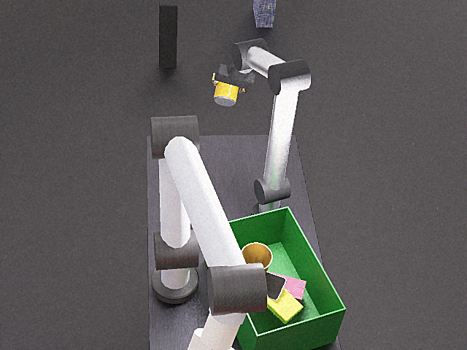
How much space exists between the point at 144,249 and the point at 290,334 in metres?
1.265

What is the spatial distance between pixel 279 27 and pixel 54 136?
1.522 metres

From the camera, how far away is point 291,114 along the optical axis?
6.561 feet

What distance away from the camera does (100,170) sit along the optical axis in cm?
336.1

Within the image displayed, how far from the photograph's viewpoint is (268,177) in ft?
7.155

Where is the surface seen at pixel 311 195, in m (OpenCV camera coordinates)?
(0.362, 0.096, 3.352)

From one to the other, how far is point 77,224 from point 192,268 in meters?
1.122

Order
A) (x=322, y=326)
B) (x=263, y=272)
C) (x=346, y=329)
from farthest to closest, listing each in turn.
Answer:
(x=346, y=329) > (x=322, y=326) > (x=263, y=272)

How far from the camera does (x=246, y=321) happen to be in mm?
1922

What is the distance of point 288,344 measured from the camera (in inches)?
77.43

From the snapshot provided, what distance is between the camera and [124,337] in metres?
2.777

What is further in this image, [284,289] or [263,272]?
[284,289]

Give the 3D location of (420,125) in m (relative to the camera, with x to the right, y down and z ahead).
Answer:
(0.967, -0.258, 3.747)

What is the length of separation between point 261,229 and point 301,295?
9.94 inches

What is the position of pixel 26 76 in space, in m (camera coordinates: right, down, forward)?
(-1.075, -0.510, 3.772)

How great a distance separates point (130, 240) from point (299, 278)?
1.096 meters

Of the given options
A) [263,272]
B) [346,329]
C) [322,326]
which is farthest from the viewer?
[346,329]

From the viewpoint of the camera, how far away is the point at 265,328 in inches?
81.69

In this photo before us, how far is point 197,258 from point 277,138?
0.406 meters

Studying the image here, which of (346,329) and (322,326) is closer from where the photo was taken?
(322,326)

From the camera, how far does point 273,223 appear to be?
220.5 cm

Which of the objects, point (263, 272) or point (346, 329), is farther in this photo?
point (346, 329)

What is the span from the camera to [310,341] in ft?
6.578
